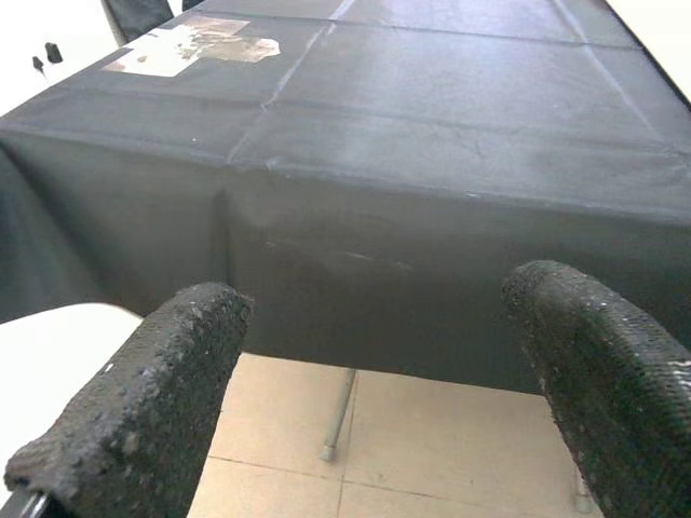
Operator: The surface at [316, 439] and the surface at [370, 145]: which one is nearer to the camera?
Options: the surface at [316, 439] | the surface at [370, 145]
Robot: the surface at [370, 145]
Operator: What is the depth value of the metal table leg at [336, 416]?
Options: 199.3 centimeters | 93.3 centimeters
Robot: 93.3 centimeters
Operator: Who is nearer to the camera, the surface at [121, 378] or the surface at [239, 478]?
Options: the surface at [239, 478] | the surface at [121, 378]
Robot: the surface at [121, 378]
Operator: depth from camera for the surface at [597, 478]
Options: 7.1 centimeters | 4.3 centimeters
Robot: 7.1 centimeters
